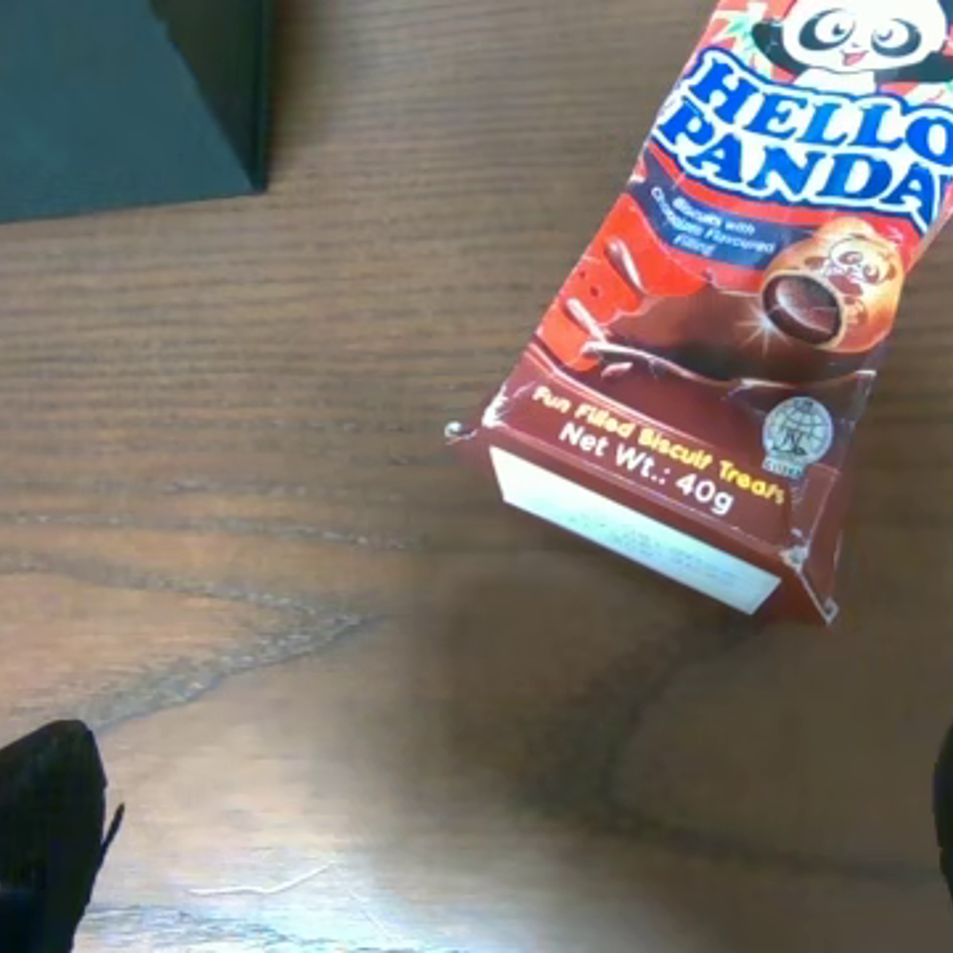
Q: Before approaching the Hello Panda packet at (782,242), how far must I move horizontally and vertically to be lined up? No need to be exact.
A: 47 millimeters to the right, 46 millimeters up
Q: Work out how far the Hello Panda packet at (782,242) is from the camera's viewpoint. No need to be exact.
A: 149 millimeters
